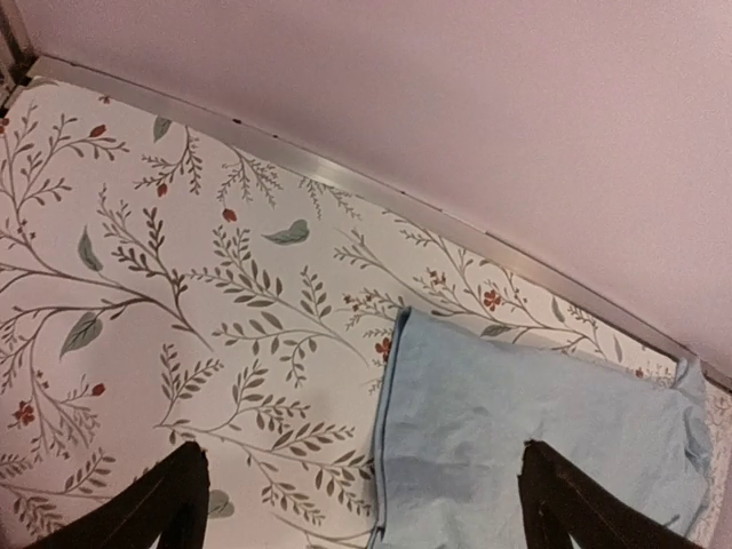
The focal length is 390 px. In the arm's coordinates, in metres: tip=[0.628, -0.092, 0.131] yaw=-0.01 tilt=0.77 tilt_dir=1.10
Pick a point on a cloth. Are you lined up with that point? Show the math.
Cloth: at (463, 400)
Where the gripper would land if lowered vertically: (276, 407)
Gap right in the picture ≈ 0.126 m
Gap up in the picture ≈ -0.003 m
Picture right, in the arm's axes = (cos(yaw), sin(yaw)) = (cos(-0.01), sin(-0.01)) = (1.000, -0.010)
Picture up, in the arm's axes = (-sin(yaw), cos(yaw)) = (0.010, 1.000)
Move = gap right × picture right + gap up × picture up = 0.126 × (1.000, -0.010) + (-0.003) × (0.010, 1.000) = (0.126, -0.004) m
New position = tip + move = (0.628, -0.092) + (0.126, -0.004) = (0.754, -0.096) m
Length of the move = √(0.126² + (-0.004)²) = 0.126 m
Lined up (within 0.02 m)? 0.126 ≥ 0.02, so no
